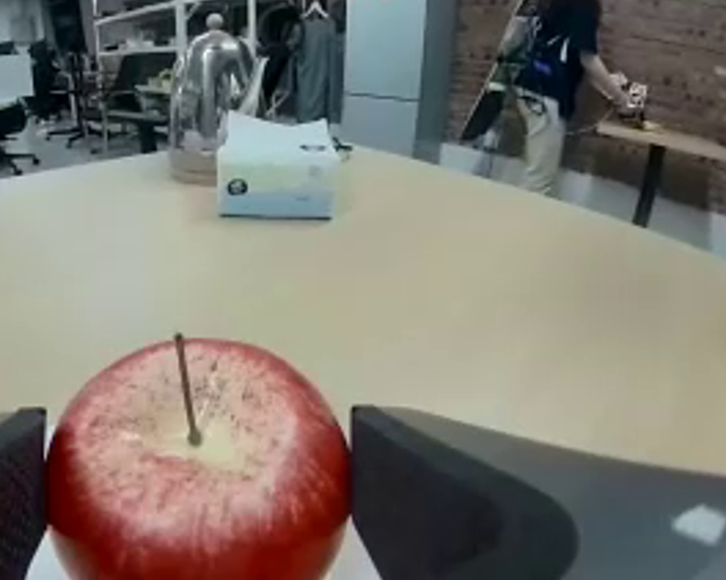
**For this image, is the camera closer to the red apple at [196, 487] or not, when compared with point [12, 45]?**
yes

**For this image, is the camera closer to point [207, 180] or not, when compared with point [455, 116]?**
yes

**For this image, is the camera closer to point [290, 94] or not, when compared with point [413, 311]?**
no

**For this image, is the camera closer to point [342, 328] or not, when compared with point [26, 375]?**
no

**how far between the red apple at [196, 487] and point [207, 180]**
about 53.2 cm

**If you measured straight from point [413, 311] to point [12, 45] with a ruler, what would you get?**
about 383.7 cm

